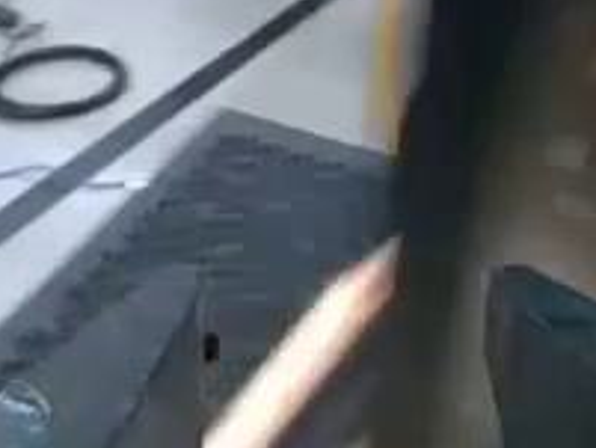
Please determine whether the spot at x=123, y=422 is closer to the camera than the spot at x=164, y=54. Format: JSON
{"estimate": true}
Depth to the spot at x=51, y=440, please. Answer in inches. Format: JSON
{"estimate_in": 2.6}
Estimate how far from the lens the spot at x=478, y=310 is. Answer in inches. Format: JSON
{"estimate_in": 5.9}
Please estimate how far the spot at x=123, y=422 lies from the spot at x=51, y=440. Answer in inches. Format: JSON
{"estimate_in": 0.2}
Determine the distance from the spot at x=164, y=54 to the spot at x=274, y=413. Answer in inches. Format: JSON
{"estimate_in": 69.9}
